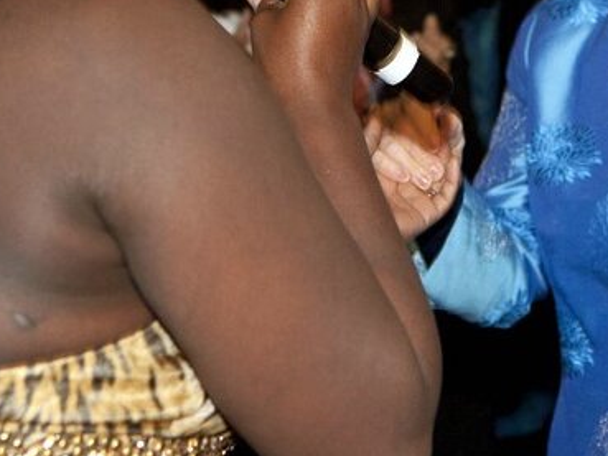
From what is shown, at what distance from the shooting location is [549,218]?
6.69 ft

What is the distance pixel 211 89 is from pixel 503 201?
3.22 feet

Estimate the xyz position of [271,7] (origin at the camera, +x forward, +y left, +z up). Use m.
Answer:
(1.42, 0.03, 0.18)

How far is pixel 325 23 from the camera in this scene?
4.49 feet

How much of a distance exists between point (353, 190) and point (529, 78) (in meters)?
0.85

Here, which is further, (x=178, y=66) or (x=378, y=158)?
(x=378, y=158)

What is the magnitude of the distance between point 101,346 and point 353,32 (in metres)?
0.32

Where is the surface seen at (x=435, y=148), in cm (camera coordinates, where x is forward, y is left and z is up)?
(205, -15, 9)

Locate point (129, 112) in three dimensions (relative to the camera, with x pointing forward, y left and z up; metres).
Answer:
(1.15, 0.11, 0.08)

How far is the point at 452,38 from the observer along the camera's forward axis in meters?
3.69

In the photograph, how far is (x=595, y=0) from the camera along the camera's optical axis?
213cm

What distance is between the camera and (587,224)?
1989 mm

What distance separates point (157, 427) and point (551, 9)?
3.37 ft

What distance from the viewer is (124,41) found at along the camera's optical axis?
1.17 meters

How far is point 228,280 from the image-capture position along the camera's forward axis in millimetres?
1174

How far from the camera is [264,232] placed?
3.85ft

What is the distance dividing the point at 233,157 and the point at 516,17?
2.69m

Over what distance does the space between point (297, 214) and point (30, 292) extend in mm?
195

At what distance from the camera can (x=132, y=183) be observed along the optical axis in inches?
45.6

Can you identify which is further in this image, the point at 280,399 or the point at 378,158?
the point at 378,158
